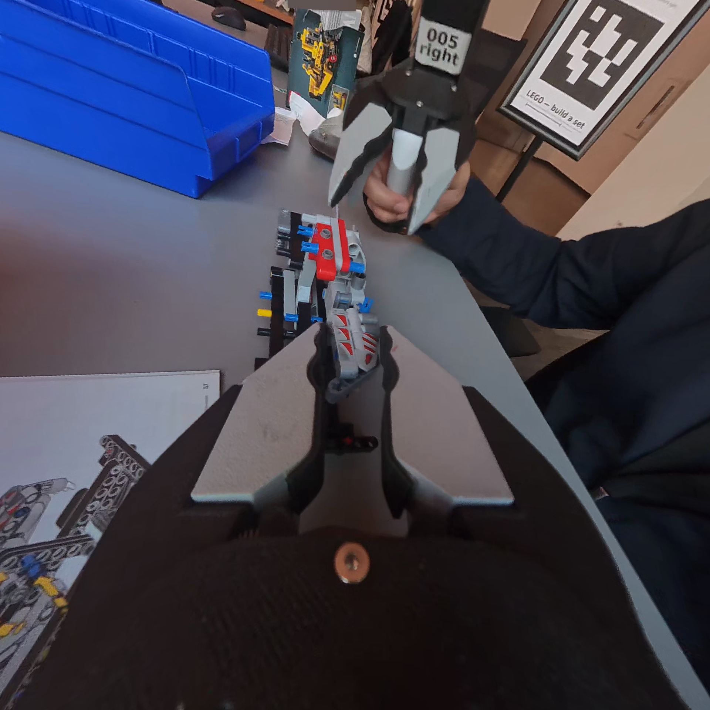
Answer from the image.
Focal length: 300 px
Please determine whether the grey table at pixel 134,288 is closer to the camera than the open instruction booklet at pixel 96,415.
No
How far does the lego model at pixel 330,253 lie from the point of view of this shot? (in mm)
152 mm
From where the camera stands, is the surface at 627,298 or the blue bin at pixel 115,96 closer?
The blue bin at pixel 115,96
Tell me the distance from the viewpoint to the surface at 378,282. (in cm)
30.8 cm
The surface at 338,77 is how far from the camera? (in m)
0.564 m
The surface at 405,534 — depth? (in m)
0.162 m
